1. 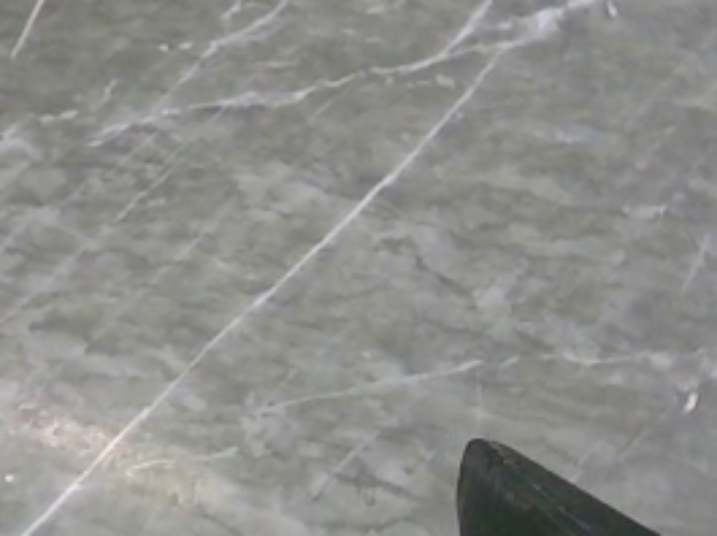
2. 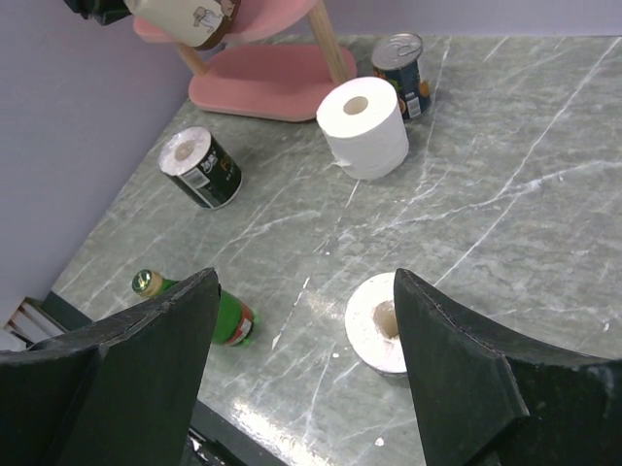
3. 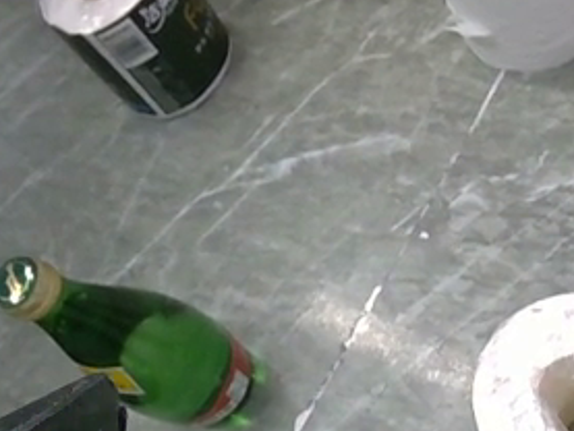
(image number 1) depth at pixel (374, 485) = 43 cm
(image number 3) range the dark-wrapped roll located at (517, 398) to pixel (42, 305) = 22 cm
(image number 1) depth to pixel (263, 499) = 42 cm
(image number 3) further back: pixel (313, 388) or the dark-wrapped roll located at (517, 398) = Pixel (313, 388)
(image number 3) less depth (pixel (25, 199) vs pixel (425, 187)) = Pixel (425, 187)
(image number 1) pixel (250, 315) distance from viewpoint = 45 cm
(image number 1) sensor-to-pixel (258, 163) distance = 48 cm
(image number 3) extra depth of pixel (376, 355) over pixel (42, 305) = 11 cm
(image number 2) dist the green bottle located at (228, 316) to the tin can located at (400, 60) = 41 cm
